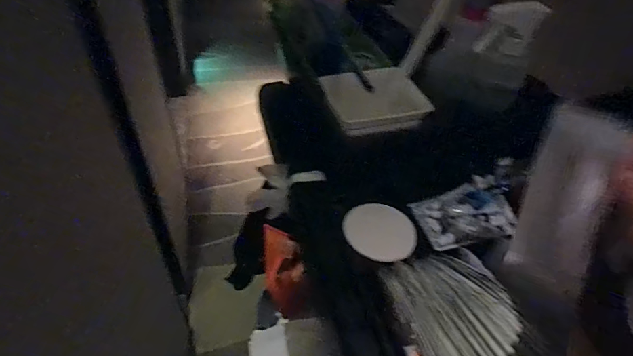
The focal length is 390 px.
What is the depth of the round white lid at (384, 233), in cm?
47.2
